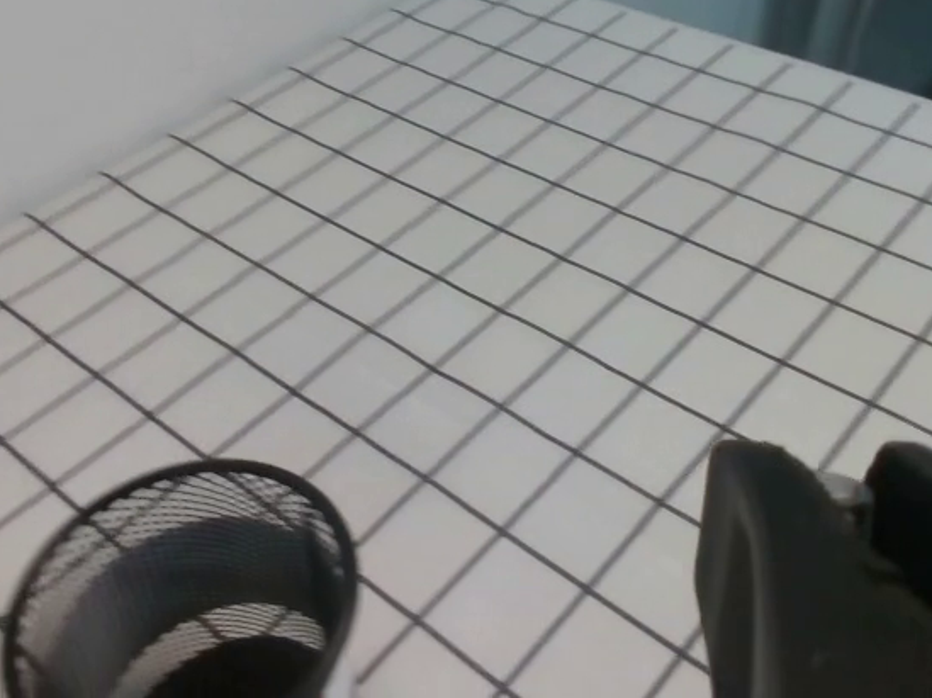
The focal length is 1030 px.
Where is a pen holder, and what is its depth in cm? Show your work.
Position in the image: (185, 474)
Opposite edges: (21, 579), (357, 579)
Size in the image = 357 - 21 = 336 px
True size ~ 8.5 cm
Depth = focal length * true size / size in the image = 1030 * 8.5 / 336 = 26.1 cm
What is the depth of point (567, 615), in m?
0.359
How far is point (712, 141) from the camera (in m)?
0.559
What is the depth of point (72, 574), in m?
0.277
